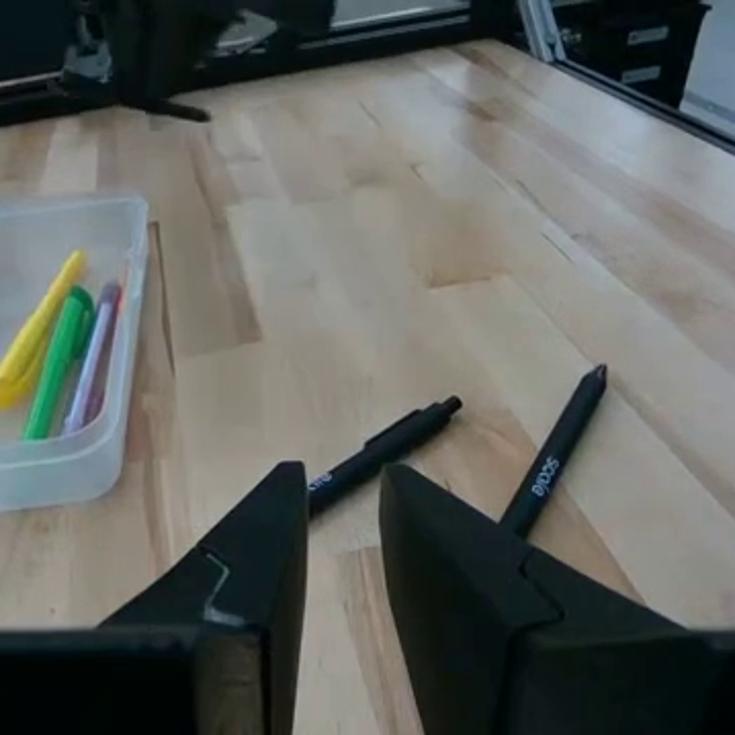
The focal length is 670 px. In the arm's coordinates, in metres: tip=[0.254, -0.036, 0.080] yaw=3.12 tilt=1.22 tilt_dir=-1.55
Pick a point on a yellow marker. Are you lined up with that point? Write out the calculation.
Yellow marker: pixel (15, 377)
Where the gripper would land if lowered straight down: below the picture
Error right in the picture ≈ -0.150 m
Error up in the picture ≈ 0.167 m
Picture right, in the arm's axes = (cos(yaw), sin(yaw)) = (cos(3.12), sin(3.12)) = (-1.000, 0.022)
Picture up, in the arm's axes = (-sin(yaw), cos(yaw)) = (-0.022, -1.000)
Move = error right × picture right + error up × picture up = -0.150 × (-1.000, 0.022) + 0.167 × (-0.022, -1.000) = (0.146, -0.170) m
Target = tip + move = (0.254, -0.036) + (0.146, -0.170) = (0.400, -0.206) m
Distance to move = √(0.146² + (-0.170)²) = 0.224 m
Lined up (within 0.02 m)? 0.224 ≥ 0.02, so no
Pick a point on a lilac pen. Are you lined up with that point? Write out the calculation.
Lilac pen: pixel (82, 381)
Where the gripper would land if lowered straight down: below the picture
Error right in the picture ≈ -0.118 m
Error up in the picture ≈ 0.163 m
Picture right, in the arm's axes = (cos(yaw), sin(yaw)) = (cos(3.12), sin(3.12)) = (-1.000, 0.022)
Picture up, in the arm's axes = (-sin(yaw), cos(yaw)) = (-0.022, -1.000)
Move = error right × picture right + error up × picture up = -0.118 × (-1.000, 0.022) + 0.163 × (-0.022, -1.000) = (0.114, -0.166) m
Target = tip + move = (0.254, -0.036) + (0.114, -0.166) = (0.368, -0.202) m
Distance to move = √(0.114² + (-0.166)²) = 0.201 m
Lined up (within 0.02 m)? 0.201 ≥ 0.02, so no
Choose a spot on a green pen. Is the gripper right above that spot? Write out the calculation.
Green pen: pixel (78, 308)
Where the gripper would land if lowered straight down: below the picture
Error right in the picture ≈ -0.131 m
Error up in the picture ≈ 0.219 m
Picture right, in the arm's axes = (cos(yaw), sin(yaw)) = (cos(3.12), sin(3.12)) = (-1.000, 0.022)
Picture up, in the arm's axes = (-sin(yaw), cos(yaw)) = (-0.022, -1.000)
Move = error right × picture right + error up × picture up = -0.131 × (-1.000, 0.022) + 0.219 × (-0.022, -1.000) = (0.126, -0.222) m
Target = tip + move = (0.254, -0.036) + (0.126, -0.222) = (0.380, -0.258) m
Distance to move = √(0.126² + (-0.222)²) = 0.255 m
Lined up (within 0.02 m)? 0.255 ≥ 0.02, so no
